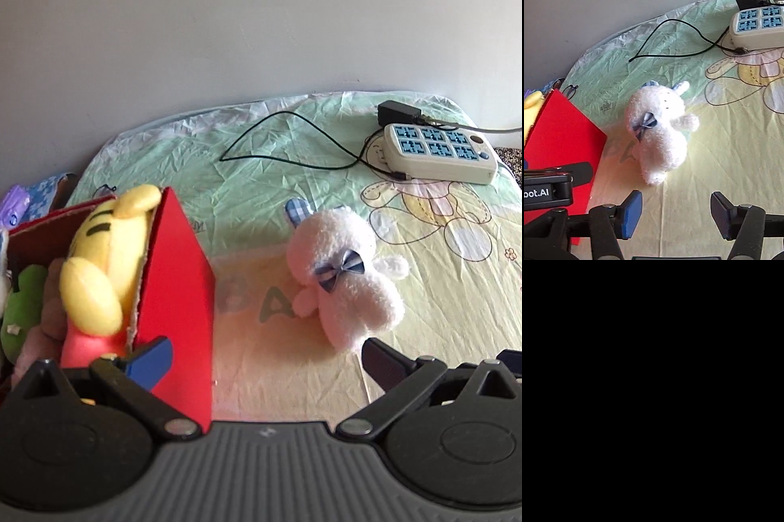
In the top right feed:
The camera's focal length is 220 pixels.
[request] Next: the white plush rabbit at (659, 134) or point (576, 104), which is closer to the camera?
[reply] The white plush rabbit at (659, 134) is nearer.
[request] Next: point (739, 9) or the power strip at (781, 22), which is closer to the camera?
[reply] The power strip at (781, 22) is nearer.
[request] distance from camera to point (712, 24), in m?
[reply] Close to 0.436m.
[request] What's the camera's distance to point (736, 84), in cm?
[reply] Roughly 31.0cm.
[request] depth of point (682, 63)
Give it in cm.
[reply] Approximately 40.5cm.
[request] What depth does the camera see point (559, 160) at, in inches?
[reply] Roughly 11.7in.
